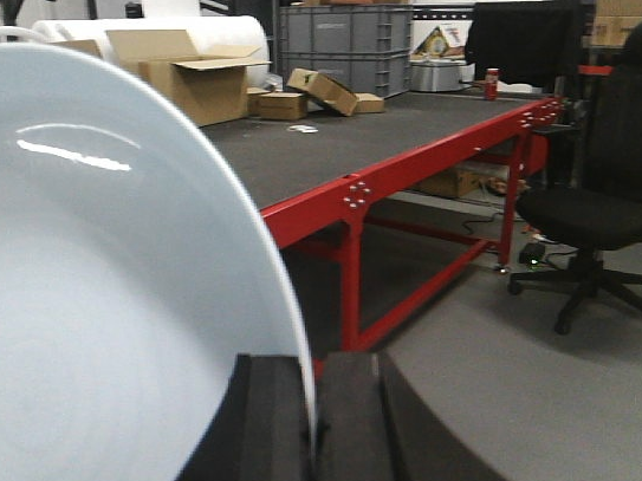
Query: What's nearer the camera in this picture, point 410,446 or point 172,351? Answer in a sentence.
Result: Between point 410,446 and point 172,351, the one closer to the camera is point 410,446.
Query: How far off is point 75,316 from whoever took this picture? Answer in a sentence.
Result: Along the camera's viewing axis, point 75,316 is 16.4 cm out.
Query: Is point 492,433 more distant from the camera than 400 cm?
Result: No.
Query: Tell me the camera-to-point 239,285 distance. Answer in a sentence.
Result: Along the camera's viewing axis, point 239,285 is 14.5 cm out.
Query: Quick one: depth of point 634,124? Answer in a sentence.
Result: The distance from the camera to point 634,124 is 222.3 cm.
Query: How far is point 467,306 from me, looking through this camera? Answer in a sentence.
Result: Point 467,306 has a depth from the camera of 249.2 cm.
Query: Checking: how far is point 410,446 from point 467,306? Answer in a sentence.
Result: As the crow flies, point 410,446 to point 467,306 is 249.5 cm.
